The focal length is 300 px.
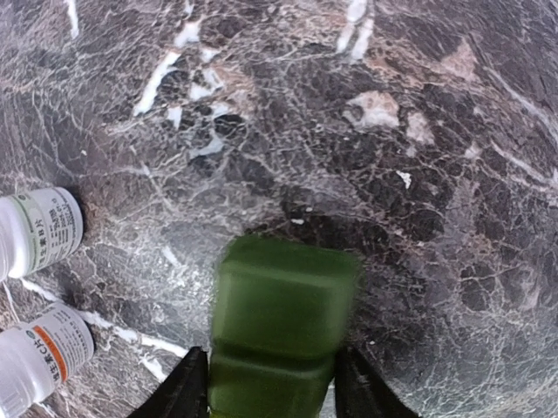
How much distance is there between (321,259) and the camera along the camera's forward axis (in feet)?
0.258

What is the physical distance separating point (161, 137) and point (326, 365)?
0.089 meters

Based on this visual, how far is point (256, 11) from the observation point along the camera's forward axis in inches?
3.26

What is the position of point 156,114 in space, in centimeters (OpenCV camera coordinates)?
(-3.9, -3.2, 9.3)

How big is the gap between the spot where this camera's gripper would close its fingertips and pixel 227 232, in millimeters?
47

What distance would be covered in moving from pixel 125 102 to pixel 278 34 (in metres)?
0.059

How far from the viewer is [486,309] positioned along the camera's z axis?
8.4cm

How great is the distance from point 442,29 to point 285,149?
0.220 feet

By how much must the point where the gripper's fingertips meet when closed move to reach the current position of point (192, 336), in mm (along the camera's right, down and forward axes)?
(-30, -4, 10)

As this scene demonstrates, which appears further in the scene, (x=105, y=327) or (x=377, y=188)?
(x=105, y=327)

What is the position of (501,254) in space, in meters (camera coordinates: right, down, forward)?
(0.080, 0.016, 0.081)

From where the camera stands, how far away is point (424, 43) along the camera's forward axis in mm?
76

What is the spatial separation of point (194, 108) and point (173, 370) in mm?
80

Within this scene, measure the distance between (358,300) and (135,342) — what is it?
9.2 cm

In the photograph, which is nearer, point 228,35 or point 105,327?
point 228,35

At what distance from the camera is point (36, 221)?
80 mm

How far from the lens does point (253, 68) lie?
8.6 centimetres

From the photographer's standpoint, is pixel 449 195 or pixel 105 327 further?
pixel 105 327

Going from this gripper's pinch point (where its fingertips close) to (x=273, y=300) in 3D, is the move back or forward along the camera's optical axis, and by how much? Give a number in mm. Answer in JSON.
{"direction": "back", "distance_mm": 20}

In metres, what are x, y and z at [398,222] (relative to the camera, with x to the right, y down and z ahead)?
(0.039, 0.004, 0.086)

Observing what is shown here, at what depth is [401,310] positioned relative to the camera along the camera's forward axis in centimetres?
9.0

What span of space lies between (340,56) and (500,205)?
0.071m

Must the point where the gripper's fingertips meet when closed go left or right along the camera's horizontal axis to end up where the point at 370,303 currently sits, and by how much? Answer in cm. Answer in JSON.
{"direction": "right", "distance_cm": 3.2}

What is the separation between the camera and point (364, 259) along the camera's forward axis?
0.089 meters

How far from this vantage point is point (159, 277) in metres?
0.102
